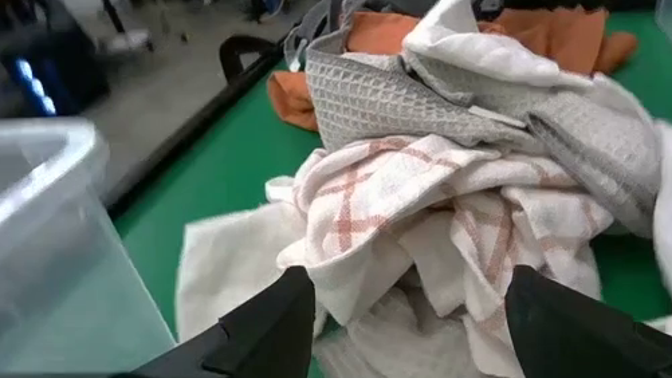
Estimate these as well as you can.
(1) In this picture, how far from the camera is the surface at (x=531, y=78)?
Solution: 11.4 inches.
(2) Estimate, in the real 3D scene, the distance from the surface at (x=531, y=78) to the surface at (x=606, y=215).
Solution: 4.2 inches.
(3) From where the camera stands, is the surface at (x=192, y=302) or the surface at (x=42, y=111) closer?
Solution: The surface at (x=192, y=302).
